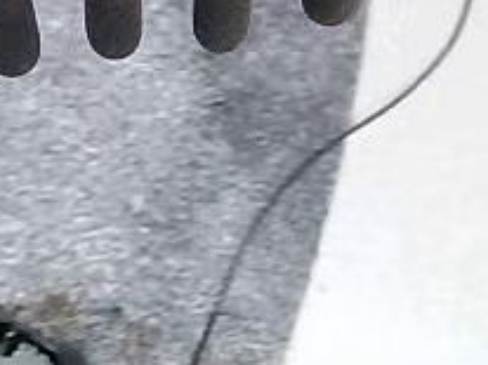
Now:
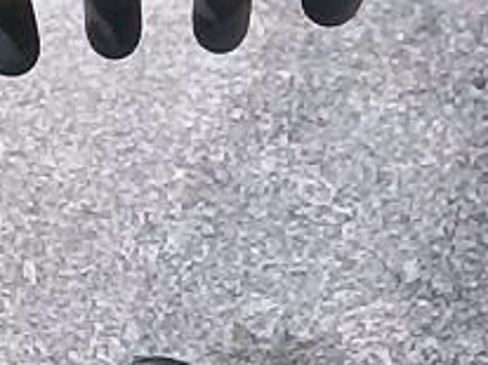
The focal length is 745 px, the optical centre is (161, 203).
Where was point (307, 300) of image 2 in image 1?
[52, 223]
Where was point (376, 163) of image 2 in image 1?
[122, 112]
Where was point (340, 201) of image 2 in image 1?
[89, 142]
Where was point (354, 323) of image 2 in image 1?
[88, 244]
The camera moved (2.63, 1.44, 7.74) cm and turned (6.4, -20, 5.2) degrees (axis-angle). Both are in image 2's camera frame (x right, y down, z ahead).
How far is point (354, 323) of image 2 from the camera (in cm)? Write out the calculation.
Match in image 1: (88, 244)
Lens distortion: small
Corrected for the turn = (88, 244) rotated by (-6.4, 20, -5.2) degrees = (361, 326)
Disparity in x = 361 - 354 = 7 px, too small to triangulate
Depth ≈ 55.5 cm
